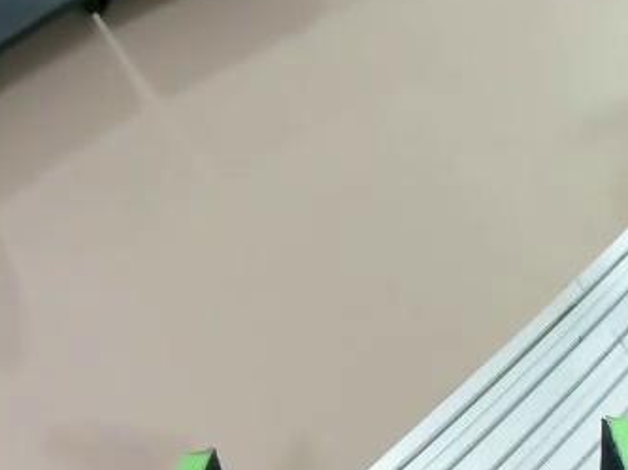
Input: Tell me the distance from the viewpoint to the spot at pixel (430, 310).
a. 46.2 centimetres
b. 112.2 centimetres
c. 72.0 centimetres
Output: a
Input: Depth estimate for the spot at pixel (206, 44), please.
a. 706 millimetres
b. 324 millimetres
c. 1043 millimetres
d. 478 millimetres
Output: d
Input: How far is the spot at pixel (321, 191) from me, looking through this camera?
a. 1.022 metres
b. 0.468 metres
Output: b
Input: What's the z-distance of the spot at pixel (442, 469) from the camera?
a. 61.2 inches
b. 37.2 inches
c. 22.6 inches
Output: c
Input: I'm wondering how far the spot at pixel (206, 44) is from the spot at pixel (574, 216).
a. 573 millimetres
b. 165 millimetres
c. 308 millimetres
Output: c
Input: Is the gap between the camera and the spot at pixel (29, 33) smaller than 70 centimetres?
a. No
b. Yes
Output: b
